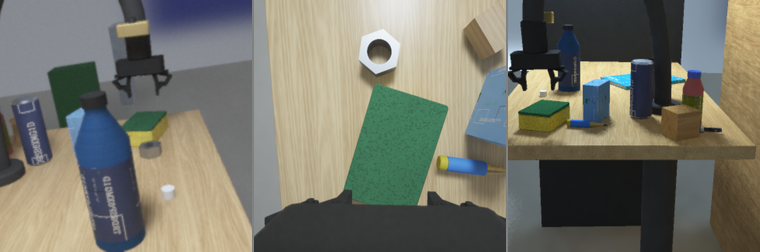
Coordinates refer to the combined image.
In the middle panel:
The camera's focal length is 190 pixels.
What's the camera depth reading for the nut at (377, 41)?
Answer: Close to 19.5 centimetres.
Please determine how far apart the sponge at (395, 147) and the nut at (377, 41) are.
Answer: Approximately 11.0 centimetres.
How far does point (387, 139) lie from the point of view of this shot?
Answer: It's 17.6 centimetres away.
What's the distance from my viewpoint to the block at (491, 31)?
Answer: The block at (491, 31) sits about 17.8 centimetres away.
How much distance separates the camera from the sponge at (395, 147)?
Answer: Approximately 17.6 centimetres.
